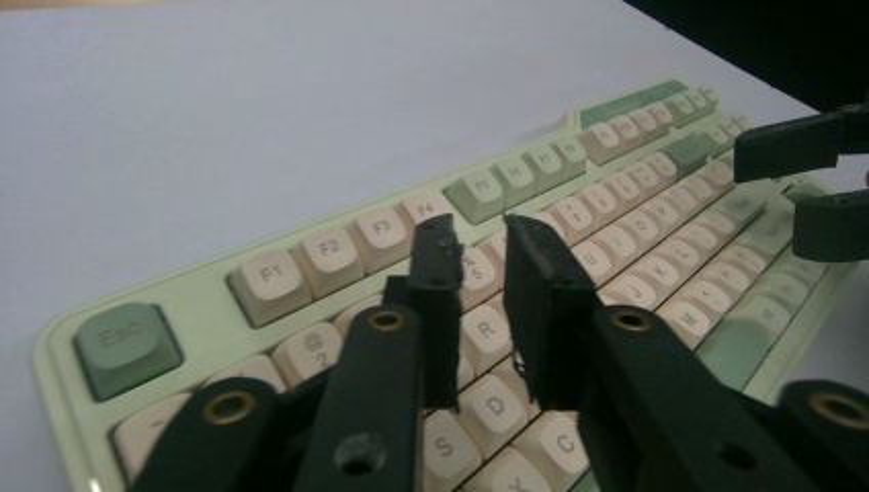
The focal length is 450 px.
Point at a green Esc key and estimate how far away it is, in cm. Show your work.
Pixel: (128, 349)
Edges: (107, 309), (141, 382)
Apparent size = √((141 − 107)² + (382 − 309)²) = 81 px
Real size ≈ 1.9 cm
Distance = focal length × real size / apparent size = 450 × 1.9 / 81 = 10.6 cm
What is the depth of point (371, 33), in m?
0.32
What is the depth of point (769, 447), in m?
0.05
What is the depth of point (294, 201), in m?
0.20
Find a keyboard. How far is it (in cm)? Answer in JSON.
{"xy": [675, 234], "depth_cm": 19.4}
